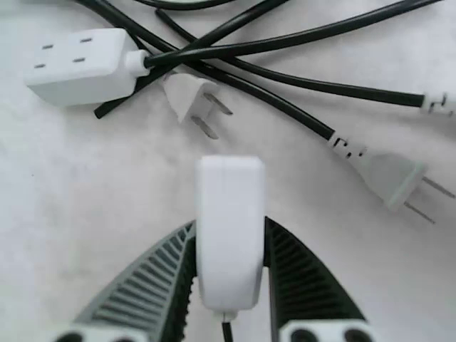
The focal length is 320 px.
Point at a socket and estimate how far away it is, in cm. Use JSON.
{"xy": [79, 64], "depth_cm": 14.8}
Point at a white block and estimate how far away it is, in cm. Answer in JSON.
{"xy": [229, 188], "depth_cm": 10.2}
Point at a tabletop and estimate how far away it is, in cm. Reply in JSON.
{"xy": [86, 214], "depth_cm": 18.1}
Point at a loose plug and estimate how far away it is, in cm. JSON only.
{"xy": [187, 96], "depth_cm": 15.6}
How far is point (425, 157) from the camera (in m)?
0.14
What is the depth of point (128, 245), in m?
0.17
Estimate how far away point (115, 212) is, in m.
0.18
